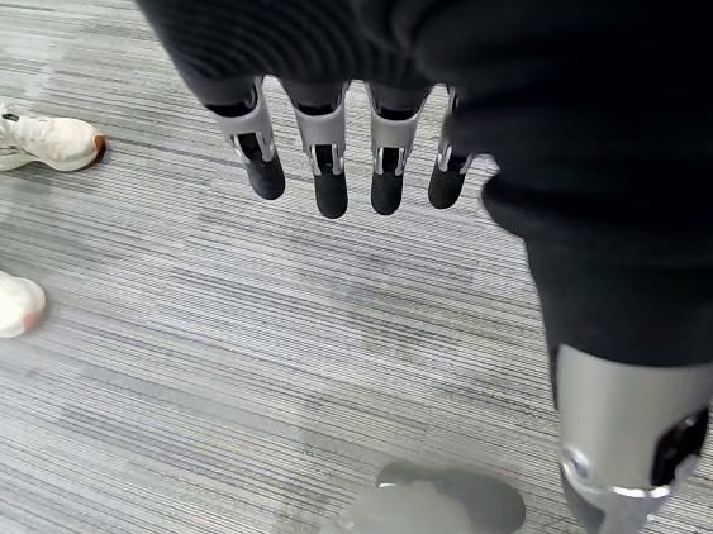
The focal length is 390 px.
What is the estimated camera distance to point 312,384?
0.548 metres

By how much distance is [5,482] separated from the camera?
1.848 feet

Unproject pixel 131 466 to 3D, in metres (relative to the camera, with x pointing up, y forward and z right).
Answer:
(-0.274, 0.547, -0.308)

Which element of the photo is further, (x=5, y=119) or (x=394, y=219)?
(x=5, y=119)

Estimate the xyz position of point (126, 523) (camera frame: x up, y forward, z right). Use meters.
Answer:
(-0.339, 0.523, -0.304)

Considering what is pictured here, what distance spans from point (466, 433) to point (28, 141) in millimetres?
858

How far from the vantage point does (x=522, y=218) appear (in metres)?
0.064

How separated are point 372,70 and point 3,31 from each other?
121.1 cm

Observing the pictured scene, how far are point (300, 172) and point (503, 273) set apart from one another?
0.359 metres

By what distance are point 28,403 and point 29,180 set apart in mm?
395

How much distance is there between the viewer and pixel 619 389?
2.46 inches

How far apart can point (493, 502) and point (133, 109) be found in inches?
34.02

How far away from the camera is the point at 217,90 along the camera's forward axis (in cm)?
9.8

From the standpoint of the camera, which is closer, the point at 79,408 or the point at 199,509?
the point at 199,509

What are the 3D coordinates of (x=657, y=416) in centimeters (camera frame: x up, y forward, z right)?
(-2.4, 6.1, 4.9)

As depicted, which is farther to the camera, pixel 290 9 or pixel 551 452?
pixel 551 452

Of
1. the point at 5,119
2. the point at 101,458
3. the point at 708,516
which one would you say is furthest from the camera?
the point at 5,119

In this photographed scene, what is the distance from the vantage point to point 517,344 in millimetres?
527

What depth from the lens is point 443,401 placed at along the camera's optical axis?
51.6 cm

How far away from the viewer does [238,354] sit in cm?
57.7

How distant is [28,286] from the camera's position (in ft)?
2.092

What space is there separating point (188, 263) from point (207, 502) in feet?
1.128

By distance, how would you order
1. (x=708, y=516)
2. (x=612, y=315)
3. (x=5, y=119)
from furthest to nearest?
(x=5, y=119) → (x=708, y=516) → (x=612, y=315)
